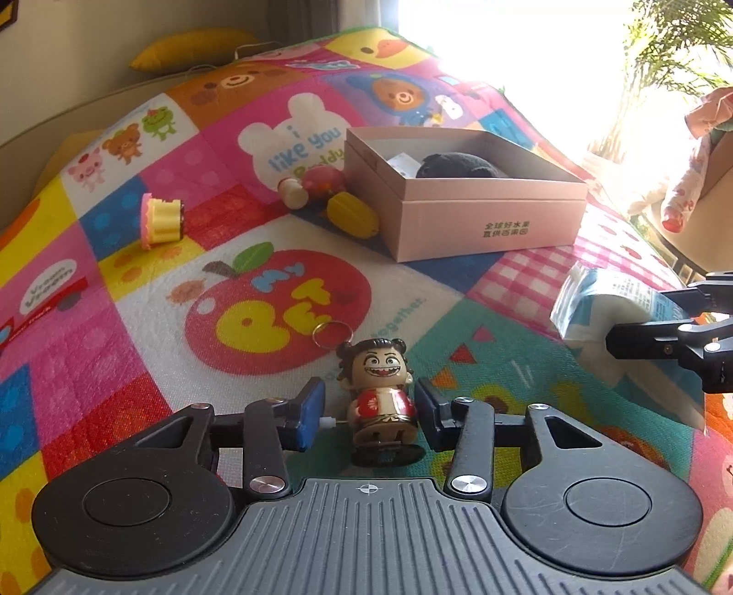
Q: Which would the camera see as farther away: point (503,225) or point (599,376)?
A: Point (503,225)
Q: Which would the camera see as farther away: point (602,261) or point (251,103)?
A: Point (251,103)
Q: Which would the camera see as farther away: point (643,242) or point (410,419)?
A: Point (643,242)
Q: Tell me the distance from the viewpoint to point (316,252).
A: ~28.1 centimeters
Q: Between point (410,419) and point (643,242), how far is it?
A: ~46.1 centimeters
